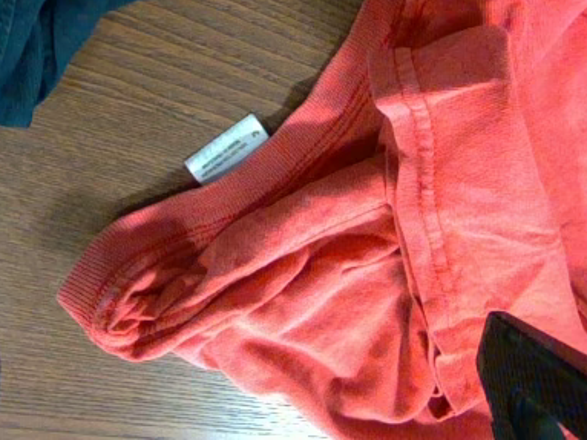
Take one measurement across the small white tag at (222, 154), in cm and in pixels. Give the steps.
Actual span ~ 3.3 cm
Opposite edges: (193, 176), (261, 126)
Span in the image = sqrt((261 - 193)**2 + (176 - 126)**2) = 84 px
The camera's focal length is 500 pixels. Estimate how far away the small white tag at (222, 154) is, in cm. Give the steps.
Depth = focal length * actual span / span in the image = 500 * 3.3 / 84 = 19.6 cm
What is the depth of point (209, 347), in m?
0.204
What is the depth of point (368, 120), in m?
0.199
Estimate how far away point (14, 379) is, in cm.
20.7
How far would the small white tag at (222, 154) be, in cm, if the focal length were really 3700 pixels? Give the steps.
Depth = focal length * actual span / span in the image = 3700 * 3.3 / 84 = 145.4 cm
